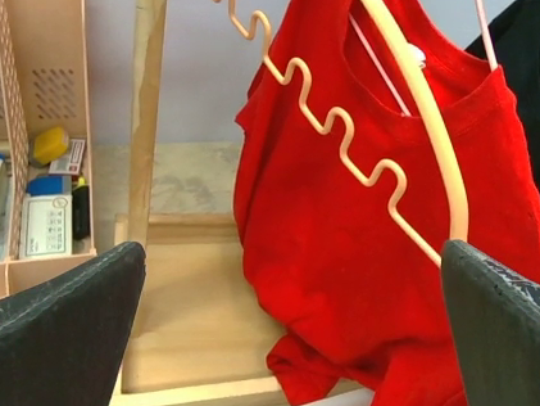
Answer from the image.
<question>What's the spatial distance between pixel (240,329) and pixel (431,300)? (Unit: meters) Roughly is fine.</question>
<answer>0.31 meters</answer>
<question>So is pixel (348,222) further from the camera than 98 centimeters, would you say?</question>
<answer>no</answer>
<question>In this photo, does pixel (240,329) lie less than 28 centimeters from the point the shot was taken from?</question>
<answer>no</answer>
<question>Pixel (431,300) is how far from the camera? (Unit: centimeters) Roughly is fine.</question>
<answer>37 centimeters</answer>
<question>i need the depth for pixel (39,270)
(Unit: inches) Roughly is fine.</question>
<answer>22 inches</answer>
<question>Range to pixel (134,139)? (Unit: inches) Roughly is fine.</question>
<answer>14 inches</answer>
